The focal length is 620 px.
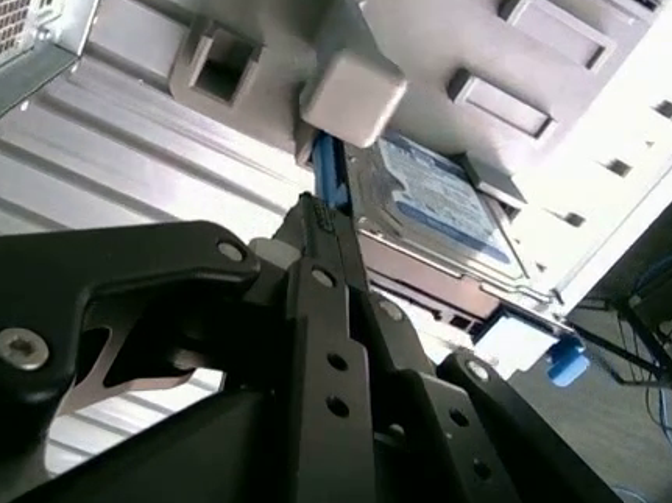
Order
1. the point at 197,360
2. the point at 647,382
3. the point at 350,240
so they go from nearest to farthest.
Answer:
the point at 197,360, the point at 350,240, the point at 647,382

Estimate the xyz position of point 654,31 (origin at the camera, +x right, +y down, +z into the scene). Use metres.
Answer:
(0.168, -0.116, 0.348)

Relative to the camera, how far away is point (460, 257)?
0.249 meters

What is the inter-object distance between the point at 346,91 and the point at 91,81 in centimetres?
20.0

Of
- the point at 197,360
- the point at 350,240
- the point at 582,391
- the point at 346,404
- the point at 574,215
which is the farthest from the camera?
the point at 582,391

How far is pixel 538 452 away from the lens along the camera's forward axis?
10.3 cm

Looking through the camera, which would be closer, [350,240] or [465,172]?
[350,240]

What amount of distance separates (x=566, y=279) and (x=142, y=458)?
0.401 meters

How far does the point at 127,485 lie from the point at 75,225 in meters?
0.359

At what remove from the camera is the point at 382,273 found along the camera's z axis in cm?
23.5

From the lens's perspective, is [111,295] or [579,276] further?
[579,276]

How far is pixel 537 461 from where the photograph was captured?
103 millimetres

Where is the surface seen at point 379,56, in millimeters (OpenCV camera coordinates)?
(14, -66, 213)

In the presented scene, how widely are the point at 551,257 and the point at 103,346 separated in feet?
1.208

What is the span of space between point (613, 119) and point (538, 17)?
0.084 metres

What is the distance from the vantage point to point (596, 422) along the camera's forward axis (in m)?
1.594

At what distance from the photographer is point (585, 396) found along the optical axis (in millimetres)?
1551

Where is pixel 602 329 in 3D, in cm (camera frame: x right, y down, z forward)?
(55.9, 16.6, 135.6)

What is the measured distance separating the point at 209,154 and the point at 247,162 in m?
0.023

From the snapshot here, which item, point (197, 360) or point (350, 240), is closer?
point (197, 360)

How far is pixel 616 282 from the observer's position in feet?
4.516

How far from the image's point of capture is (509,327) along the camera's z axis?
0.804ft

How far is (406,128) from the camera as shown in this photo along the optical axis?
0.359 metres
